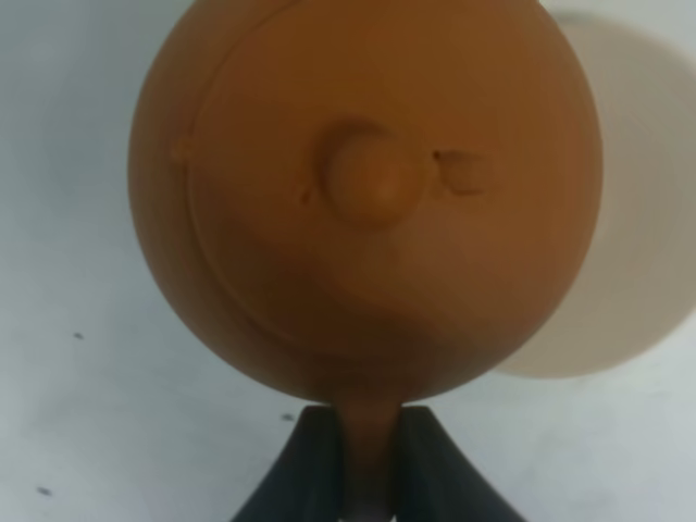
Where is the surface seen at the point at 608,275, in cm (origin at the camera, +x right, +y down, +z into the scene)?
(8.7, 0.6, 22.1)

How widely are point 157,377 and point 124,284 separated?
0.127 ft

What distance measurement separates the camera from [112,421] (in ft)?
0.866

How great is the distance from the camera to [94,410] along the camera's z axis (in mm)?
263

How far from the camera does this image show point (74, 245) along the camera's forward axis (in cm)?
24.4

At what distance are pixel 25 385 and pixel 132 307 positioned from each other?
57 millimetres

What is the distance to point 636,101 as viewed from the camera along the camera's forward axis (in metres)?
0.207

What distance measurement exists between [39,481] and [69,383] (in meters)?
0.048

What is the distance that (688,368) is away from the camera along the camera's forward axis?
0.791ft

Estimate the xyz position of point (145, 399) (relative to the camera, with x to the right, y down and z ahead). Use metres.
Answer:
(-0.079, 0.055, 0.260)

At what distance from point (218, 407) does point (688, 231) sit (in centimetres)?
18.0

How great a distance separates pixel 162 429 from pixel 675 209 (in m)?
0.203

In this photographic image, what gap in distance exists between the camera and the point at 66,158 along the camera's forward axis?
0.236 metres

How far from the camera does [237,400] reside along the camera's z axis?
0.258m

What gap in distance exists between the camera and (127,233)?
24.0cm

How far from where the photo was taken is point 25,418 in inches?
10.52

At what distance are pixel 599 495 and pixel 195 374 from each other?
6.40 inches

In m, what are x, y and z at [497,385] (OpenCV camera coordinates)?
(0.056, 0.048, 0.248)
